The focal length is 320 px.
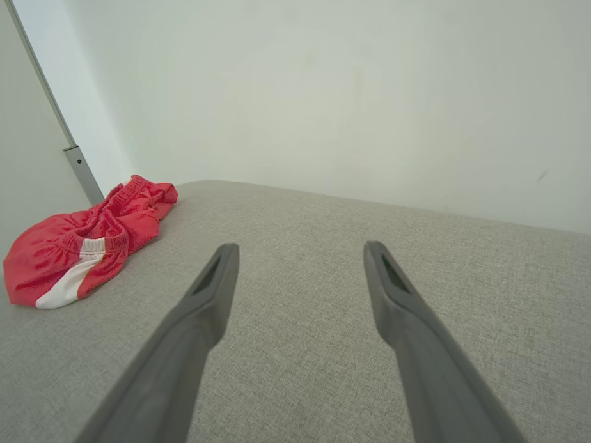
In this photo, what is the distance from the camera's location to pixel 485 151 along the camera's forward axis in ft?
1.441

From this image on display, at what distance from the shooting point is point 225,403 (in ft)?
0.577

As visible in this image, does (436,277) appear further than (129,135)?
No

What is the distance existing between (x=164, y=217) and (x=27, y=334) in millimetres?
205

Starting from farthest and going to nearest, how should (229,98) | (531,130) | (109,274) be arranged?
(229,98) → (531,130) → (109,274)

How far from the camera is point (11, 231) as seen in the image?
0.890m

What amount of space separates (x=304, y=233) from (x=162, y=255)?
152 millimetres

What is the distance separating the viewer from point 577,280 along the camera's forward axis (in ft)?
0.692

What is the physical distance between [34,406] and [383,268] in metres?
0.259

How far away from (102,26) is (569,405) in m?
1.122

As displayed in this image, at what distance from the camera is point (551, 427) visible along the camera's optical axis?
13.0cm

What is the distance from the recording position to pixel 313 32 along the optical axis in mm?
521

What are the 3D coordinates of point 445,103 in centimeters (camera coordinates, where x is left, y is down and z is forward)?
(-21.4, -16.8, 44.6)

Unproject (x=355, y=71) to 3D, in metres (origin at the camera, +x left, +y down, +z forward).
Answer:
(-0.095, -0.238, 0.506)

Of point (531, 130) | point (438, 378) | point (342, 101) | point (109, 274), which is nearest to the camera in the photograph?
point (438, 378)

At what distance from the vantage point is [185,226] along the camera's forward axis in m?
0.394

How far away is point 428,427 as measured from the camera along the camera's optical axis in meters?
0.057

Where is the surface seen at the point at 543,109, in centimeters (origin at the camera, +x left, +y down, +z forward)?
(-31.2, -14.2, 38.1)

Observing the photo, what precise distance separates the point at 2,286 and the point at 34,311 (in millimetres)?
114

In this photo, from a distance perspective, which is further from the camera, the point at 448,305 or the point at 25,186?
the point at 25,186

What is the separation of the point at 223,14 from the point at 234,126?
0.671ft

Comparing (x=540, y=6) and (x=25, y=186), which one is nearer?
(x=540, y=6)

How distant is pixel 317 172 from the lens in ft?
2.072
